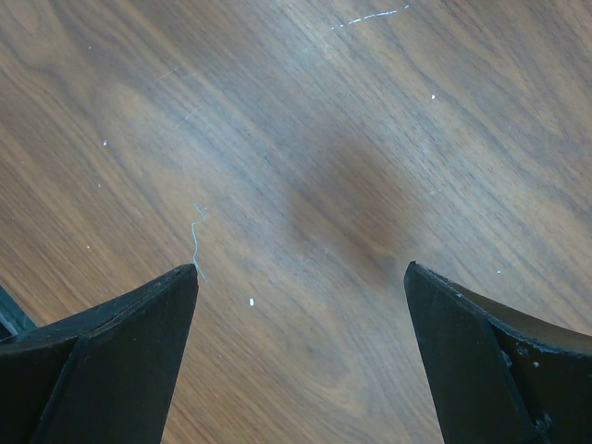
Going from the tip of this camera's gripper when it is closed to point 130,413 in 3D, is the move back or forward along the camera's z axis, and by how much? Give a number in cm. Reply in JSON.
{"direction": "back", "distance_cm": 5.7}

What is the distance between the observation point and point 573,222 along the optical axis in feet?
0.683

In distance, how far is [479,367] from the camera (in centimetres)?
8.7

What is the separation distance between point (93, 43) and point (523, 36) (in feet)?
0.870

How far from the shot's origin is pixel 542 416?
0.216 ft

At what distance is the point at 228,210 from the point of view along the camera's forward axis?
0.805 feet

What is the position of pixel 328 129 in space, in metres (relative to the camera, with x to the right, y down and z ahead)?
(0.016, -0.061, 0.224)

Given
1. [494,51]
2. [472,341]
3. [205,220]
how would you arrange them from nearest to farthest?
[472,341] → [494,51] → [205,220]

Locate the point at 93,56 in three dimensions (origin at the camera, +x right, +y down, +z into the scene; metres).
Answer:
(-0.142, -0.115, 0.243)

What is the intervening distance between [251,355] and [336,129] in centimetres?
16.8

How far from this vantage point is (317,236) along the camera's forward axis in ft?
0.779

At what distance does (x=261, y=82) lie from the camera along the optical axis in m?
0.226

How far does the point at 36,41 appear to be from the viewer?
0.248 metres

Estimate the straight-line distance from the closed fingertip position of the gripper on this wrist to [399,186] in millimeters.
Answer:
104

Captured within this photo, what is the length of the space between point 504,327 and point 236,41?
0.713 feet

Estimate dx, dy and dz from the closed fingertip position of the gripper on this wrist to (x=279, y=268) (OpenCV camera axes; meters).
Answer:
(-0.015, 0.010, 0.097)

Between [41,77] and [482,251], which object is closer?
[482,251]

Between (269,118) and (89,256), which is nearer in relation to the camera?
(269,118)

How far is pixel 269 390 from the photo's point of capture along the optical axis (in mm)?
265

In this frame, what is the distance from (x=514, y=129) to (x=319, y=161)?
0.114 metres

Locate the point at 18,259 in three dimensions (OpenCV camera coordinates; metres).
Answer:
(-0.226, 0.025, 0.285)

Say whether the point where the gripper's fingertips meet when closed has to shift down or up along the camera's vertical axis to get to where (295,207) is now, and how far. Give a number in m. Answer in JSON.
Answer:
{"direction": "up", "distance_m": 0.031}

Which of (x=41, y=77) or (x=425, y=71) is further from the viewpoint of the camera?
(x=41, y=77)

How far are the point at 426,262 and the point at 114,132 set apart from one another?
0.746ft

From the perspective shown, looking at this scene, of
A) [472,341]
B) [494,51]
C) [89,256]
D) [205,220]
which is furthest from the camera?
[89,256]

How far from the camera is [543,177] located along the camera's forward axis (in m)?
0.207

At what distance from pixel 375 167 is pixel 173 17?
15.9cm
